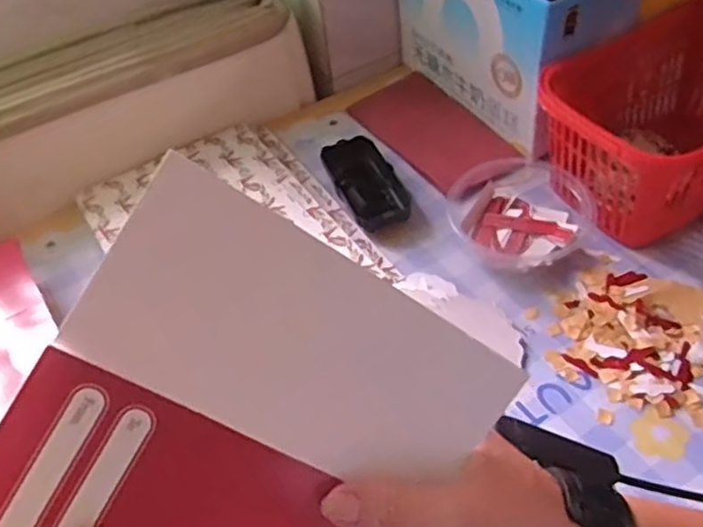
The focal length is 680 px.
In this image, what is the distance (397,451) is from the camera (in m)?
0.29

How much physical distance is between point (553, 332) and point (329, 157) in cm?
26.6

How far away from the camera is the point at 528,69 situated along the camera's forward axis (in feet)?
1.89

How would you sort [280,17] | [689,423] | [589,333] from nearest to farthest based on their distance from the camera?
[689,423] < [589,333] < [280,17]

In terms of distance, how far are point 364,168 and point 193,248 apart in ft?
1.23

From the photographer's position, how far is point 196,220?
26.7 cm

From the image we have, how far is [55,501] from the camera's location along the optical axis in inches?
10.48

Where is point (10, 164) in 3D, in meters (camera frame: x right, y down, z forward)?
(-0.292, -0.085, 0.596)

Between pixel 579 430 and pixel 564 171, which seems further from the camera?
pixel 564 171

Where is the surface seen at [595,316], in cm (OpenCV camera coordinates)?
(18.6, 4.1, 50.6)

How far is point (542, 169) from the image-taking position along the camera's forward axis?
0.60 metres

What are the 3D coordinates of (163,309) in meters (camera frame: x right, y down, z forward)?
(-0.074, 0.018, 0.272)

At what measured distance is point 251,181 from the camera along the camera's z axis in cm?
63.2

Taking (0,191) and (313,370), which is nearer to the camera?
(313,370)

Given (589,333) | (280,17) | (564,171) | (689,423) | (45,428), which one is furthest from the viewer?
(280,17)

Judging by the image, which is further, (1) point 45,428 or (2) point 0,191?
(2) point 0,191

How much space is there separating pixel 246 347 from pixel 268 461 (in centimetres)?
5.1

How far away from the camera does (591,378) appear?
47.4cm

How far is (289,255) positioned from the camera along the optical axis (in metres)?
0.28

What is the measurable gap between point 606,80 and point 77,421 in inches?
20.87

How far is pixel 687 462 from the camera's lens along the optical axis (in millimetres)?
428

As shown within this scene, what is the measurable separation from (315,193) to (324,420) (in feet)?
1.20

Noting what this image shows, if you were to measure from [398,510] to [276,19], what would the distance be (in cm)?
51.2
